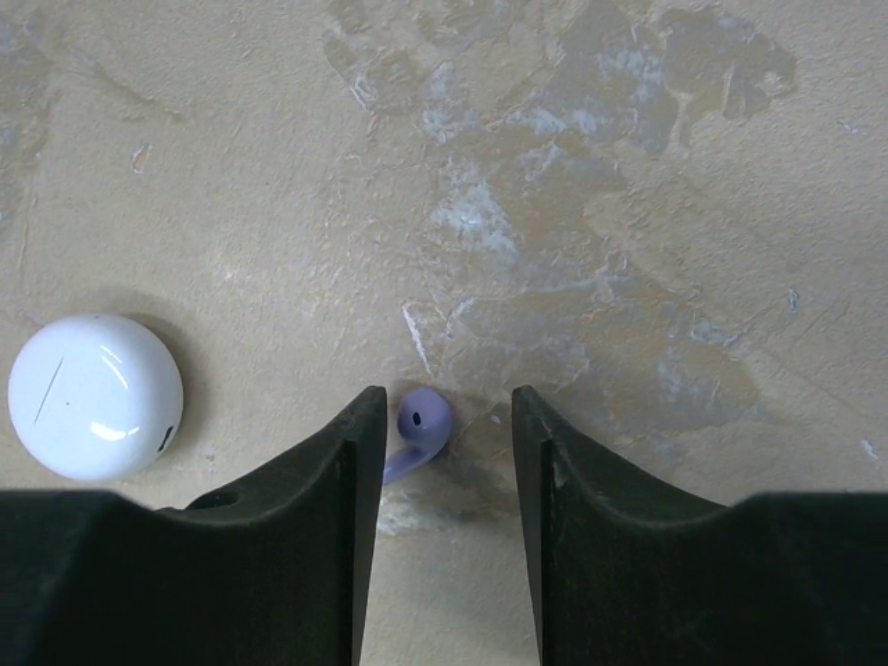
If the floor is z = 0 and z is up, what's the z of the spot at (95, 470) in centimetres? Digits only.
1.8

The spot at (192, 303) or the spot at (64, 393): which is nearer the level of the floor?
spot at (192, 303)

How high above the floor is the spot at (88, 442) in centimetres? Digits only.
2.0

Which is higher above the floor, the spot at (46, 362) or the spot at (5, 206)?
spot at (46, 362)

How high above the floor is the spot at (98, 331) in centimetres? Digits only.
1.8

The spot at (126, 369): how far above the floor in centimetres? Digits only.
2.0

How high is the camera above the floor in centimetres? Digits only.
15.4

